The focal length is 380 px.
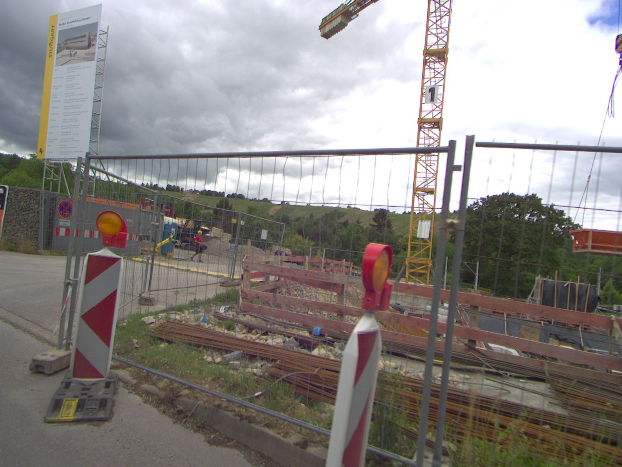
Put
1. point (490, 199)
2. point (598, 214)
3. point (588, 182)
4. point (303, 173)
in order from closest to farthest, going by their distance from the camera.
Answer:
point (598, 214) < point (490, 199) < point (303, 173) < point (588, 182)

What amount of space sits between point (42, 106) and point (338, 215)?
1723 cm

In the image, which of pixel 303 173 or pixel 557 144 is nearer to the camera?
pixel 557 144

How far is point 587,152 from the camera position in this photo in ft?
6.24

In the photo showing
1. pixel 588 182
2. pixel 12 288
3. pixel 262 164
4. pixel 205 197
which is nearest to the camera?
pixel 262 164

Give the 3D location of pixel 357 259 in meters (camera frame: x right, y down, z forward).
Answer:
(9.07, 4.94, 74.81)

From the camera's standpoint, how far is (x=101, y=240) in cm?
1407

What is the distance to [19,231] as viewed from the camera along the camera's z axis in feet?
38.9

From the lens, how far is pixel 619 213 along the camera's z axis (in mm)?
1878

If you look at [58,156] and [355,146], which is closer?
[355,146]

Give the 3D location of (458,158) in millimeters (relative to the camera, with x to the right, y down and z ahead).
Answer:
(790, -387, 2094)

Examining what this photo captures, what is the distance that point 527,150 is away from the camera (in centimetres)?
203

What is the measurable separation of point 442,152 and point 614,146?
77cm

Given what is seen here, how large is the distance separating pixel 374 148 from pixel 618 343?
4382 mm

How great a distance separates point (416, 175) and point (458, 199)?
96.1 ft

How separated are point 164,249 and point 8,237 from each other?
33.8ft

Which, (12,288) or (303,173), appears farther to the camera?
(12,288)

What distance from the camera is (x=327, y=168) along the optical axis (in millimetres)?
2487

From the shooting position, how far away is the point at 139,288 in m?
8.24

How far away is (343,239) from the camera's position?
250 feet

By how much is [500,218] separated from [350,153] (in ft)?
257

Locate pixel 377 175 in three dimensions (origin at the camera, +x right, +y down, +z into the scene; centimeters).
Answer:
(41, -34, 239)

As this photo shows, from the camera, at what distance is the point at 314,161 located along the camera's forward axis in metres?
2.54
